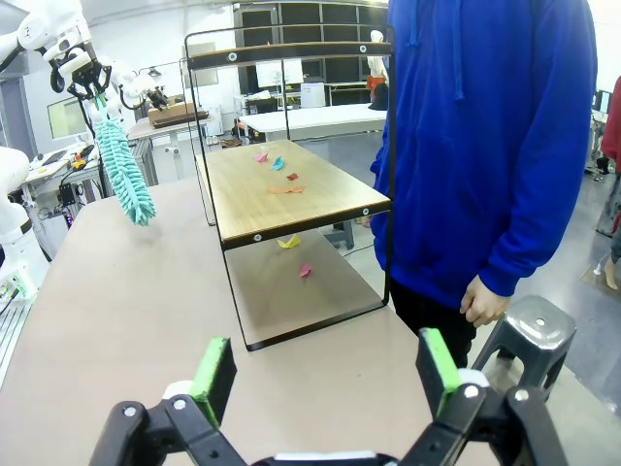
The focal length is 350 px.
[INFO] true distance the spot at column 183, row 300 to the spot at column 464, row 180: 46.7 cm
[INFO] the spot at column 256, row 163 z-depth: 58.9 cm
[INFO] the spot at column 169, row 432 → the spot at column 515, row 313 length: 119.2 cm
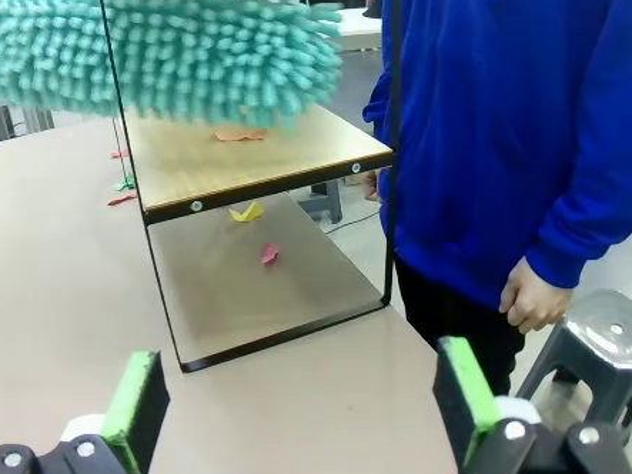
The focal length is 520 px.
[INFO] true distance the spot at column 549, row 463 to the spot at column 525, row 6: 42.5 cm
[INFO] the spot at column 340, row 360 z-depth: 44.3 cm
[INFO] the spot at column 617, row 119 → the spot at column 340, row 360 length: 32.3 cm
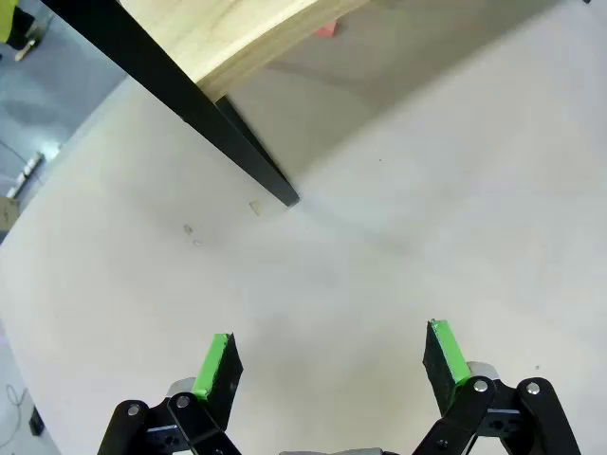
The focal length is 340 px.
[INFO] true distance the spot at column 325, row 15 to the spot at column 98, row 22: 7.4 cm
[INFO] the spot at column 236, row 265 z-depth: 25.7 cm
[INFO] the spot at column 236, row 418 → the spot at column 562, row 163 length: 33.1 cm
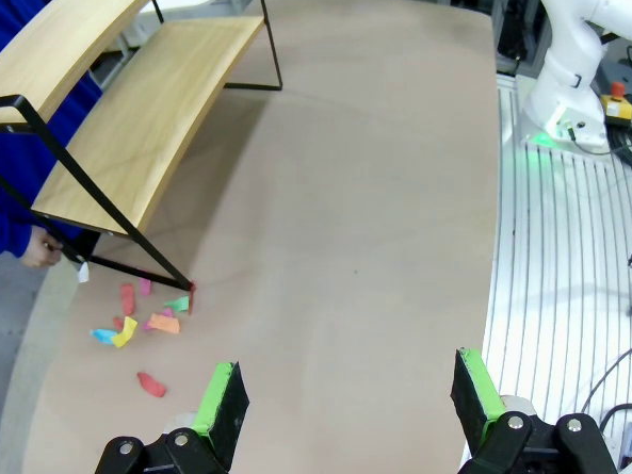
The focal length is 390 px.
[INFO] true distance the spot at column 290, row 79 to the spot at column 553, row 299: 63.3 cm
[INFO] the spot at column 254, row 76 z-depth: 71.3 cm
[INFO] the spot at column 334, row 192 → the spot at column 486, row 118 length: 30.9 cm
